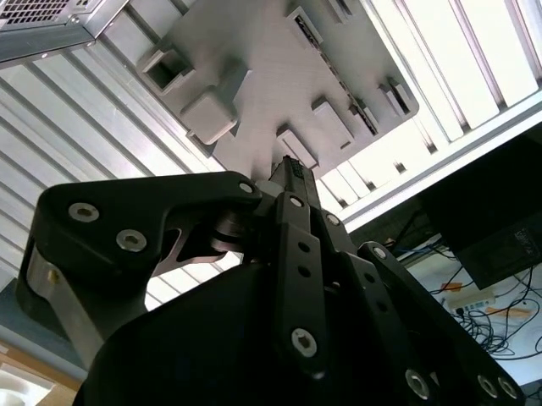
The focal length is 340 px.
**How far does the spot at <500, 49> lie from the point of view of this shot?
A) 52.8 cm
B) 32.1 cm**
B)

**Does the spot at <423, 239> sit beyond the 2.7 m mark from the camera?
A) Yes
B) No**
B)

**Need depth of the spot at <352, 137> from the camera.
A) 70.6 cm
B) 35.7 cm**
B)

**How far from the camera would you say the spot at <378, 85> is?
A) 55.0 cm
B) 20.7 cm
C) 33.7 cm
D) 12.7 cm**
C)

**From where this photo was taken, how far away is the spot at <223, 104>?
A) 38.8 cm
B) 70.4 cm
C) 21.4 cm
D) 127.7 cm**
C)

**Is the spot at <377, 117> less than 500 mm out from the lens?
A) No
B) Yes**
B)

